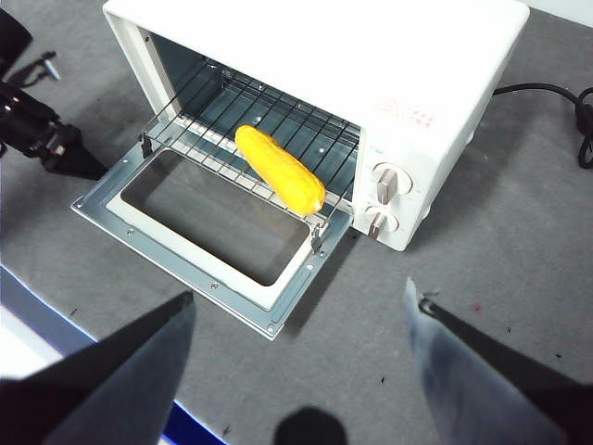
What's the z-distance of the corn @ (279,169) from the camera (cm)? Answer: I'd say 42.6cm.
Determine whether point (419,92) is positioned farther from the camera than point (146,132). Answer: No
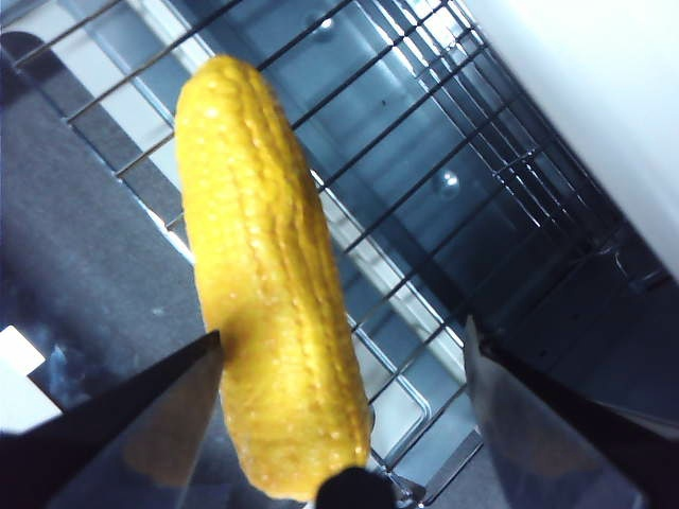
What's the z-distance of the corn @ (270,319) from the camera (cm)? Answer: I'd say 11.7cm.
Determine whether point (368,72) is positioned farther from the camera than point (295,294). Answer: Yes
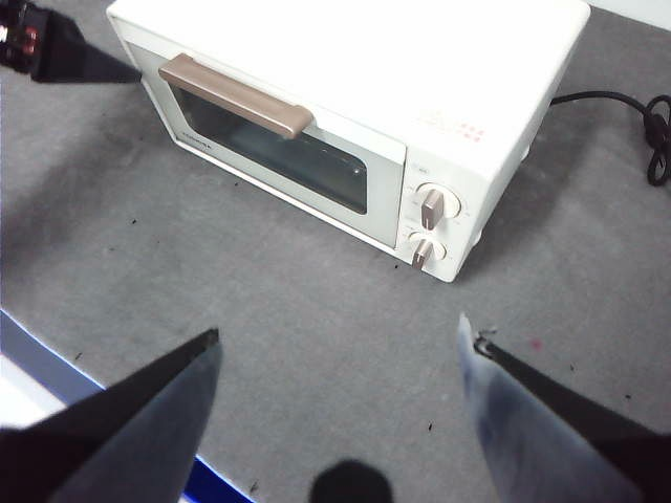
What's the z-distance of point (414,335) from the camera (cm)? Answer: I'd say 47.3cm.
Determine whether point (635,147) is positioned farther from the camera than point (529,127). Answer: Yes
